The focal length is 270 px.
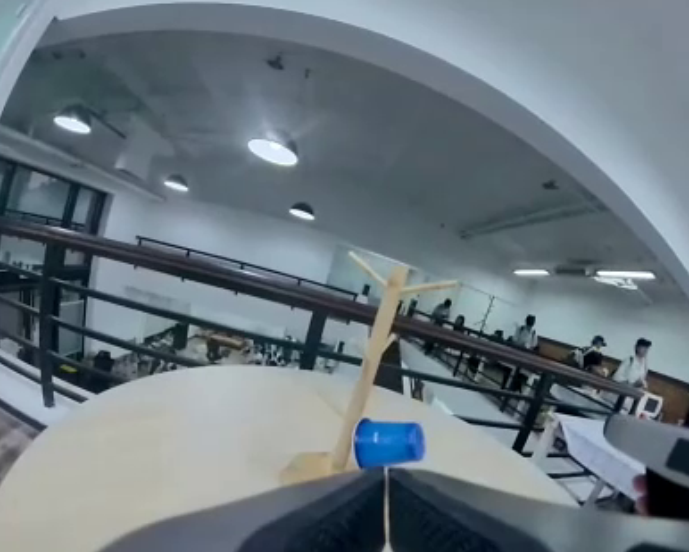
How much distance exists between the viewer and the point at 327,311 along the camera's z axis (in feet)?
3.482

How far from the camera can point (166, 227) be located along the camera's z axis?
19.276 feet

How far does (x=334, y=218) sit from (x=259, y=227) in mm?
1669

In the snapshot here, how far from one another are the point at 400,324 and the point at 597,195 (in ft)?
5.313

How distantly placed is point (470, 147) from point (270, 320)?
5.407 metres

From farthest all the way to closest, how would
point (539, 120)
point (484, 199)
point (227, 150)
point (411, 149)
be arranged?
point (227, 150) → point (484, 199) → point (411, 149) → point (539, 120)

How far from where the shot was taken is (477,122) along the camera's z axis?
302.3 cm

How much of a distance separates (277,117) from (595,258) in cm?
673.2

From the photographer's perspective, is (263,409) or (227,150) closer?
(263,409)

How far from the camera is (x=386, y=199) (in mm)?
6013

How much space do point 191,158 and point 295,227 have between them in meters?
2.766

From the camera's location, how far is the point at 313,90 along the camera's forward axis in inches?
134.71

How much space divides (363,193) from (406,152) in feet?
5.817

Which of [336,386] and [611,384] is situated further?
[611,384]

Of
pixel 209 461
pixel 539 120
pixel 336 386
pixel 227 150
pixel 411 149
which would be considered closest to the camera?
pixel 209 461

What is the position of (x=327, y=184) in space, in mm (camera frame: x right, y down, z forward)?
(-384, -1964, 5897)

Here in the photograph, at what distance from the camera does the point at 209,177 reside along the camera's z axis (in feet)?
19.316

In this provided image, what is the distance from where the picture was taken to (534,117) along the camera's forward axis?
110.0cm

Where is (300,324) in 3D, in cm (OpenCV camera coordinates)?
(-107.2, 114.0, 645.8)

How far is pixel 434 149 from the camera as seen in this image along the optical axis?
3930 mm

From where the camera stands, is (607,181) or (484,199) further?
(484,199)

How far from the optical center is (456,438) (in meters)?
0.562

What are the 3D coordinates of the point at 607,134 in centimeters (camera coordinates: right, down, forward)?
(154.2, -98.8, 116.2)
